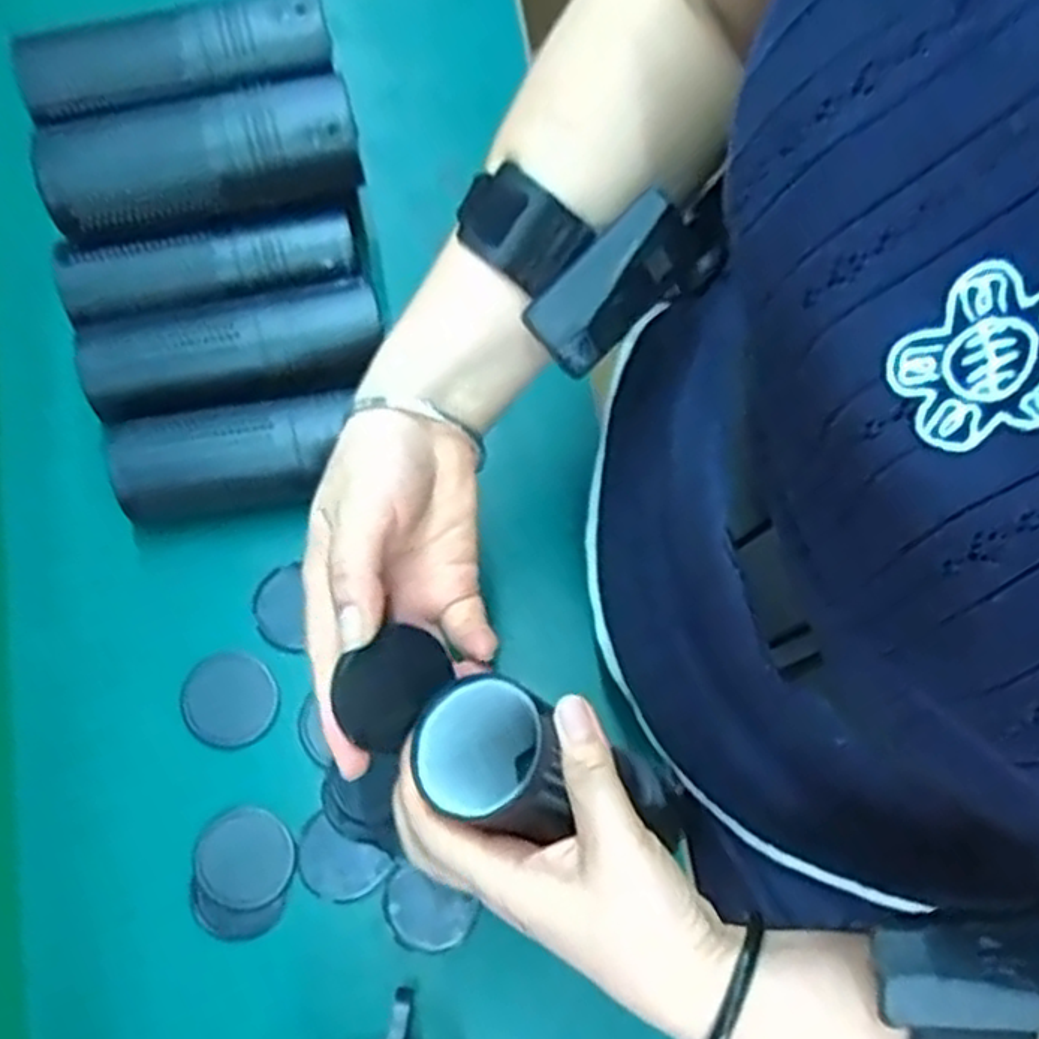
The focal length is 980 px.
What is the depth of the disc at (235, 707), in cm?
52.9
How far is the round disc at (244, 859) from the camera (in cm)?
50.6
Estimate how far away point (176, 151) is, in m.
0.493
